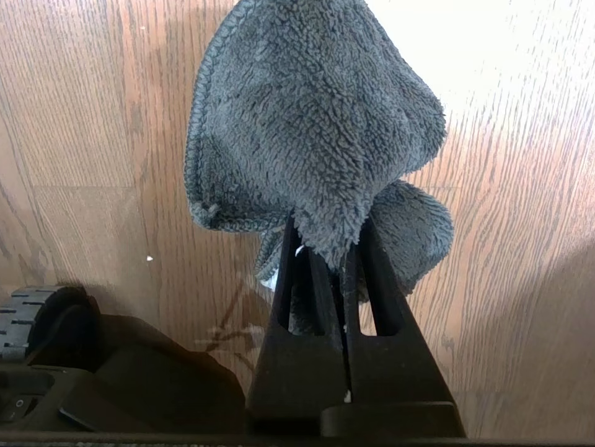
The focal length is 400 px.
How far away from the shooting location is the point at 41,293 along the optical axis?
453 millimetres

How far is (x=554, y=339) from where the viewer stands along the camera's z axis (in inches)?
21.51

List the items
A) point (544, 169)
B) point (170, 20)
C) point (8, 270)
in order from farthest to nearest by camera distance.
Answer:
point (8, 270) → point (544, 169) → point (170, 20)

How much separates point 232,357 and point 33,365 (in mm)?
250

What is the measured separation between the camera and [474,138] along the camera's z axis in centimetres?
43.6

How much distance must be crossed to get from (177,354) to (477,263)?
0.42 meters

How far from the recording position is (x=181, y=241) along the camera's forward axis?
492 millimetres

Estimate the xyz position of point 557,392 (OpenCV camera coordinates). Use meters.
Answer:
(0.383, 0.249, 0.584)

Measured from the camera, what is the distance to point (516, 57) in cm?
40.2

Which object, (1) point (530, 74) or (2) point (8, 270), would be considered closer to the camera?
(1) point (530, 74)

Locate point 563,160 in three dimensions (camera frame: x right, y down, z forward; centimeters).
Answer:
(29.9, -7.1, 44.5)

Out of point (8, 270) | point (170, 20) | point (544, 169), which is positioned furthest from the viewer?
point (8, 270)

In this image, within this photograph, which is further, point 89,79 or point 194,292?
point 194,292

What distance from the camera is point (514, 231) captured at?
0.48 meters

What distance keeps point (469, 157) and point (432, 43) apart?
129 mm

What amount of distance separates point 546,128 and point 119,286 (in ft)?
1.79

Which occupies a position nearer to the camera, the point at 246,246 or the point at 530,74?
the point at 530,74

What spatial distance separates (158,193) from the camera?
468 millimetres

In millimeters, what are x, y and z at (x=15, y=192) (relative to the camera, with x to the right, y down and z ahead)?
(-341, -37, 474)

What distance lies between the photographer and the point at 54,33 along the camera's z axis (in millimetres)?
402

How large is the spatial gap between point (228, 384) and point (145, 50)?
1.436 feet

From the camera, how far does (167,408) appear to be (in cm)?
44.3

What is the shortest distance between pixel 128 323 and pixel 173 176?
22.8cm
